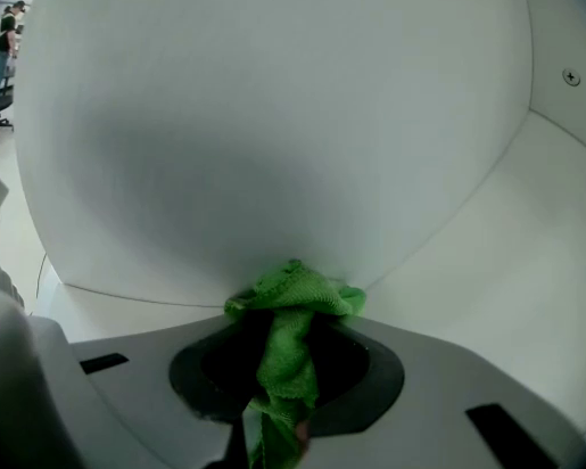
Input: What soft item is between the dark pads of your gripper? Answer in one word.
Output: Cloth
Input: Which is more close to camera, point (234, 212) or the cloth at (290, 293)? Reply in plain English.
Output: Point (234, 212) is in front.
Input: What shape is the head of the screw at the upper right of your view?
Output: Round
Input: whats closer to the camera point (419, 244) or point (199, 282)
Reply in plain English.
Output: Should be point (199, 282).
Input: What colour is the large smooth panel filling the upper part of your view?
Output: White or light grey
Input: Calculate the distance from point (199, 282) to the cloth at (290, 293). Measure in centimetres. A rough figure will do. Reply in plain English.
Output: 5cm or so.
